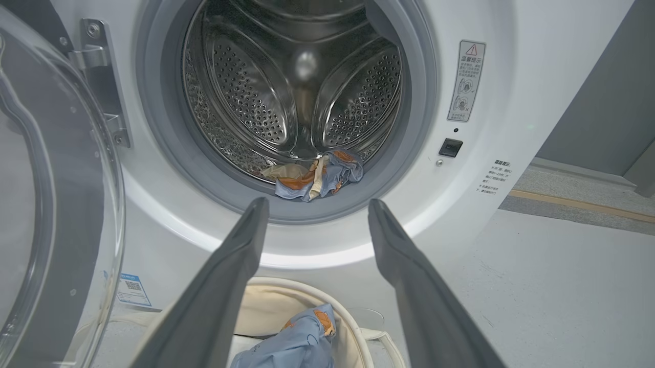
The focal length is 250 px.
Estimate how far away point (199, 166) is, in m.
0.34
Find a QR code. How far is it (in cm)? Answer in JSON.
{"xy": [133, 285], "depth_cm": 43.4}
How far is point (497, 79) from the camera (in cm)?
25.9
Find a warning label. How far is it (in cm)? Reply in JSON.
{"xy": [472, 49], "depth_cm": 25.0}
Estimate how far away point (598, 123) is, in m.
1.25
